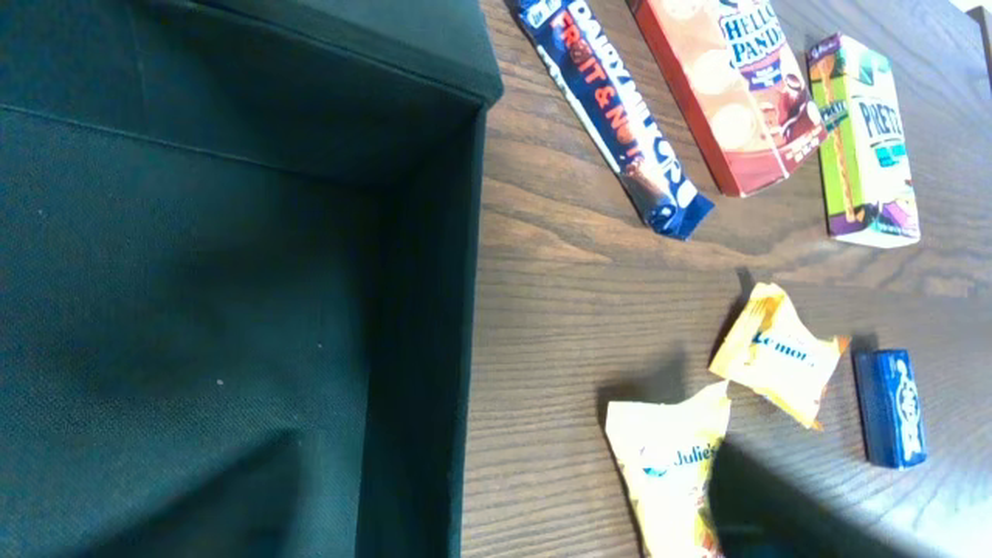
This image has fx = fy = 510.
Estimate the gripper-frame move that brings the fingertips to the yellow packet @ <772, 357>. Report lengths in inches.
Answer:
right 5.8 inches; down 3.4 inches; forward 6.1 inches
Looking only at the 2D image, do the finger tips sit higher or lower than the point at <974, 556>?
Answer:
higher
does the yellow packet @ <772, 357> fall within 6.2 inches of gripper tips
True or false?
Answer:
false
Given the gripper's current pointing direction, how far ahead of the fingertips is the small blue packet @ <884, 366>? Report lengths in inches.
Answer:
roughly 8.2 inches
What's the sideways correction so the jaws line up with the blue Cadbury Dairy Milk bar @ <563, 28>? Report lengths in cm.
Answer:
right 2.9 centimeters
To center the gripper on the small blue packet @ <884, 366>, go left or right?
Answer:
right
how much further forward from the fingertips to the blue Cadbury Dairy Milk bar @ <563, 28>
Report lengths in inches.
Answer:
roughly 7.1 inches
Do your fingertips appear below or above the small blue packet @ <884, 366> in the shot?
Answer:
below
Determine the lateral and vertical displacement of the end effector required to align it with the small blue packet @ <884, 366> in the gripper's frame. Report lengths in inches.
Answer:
right 10.3 inches; down 5.2 inches
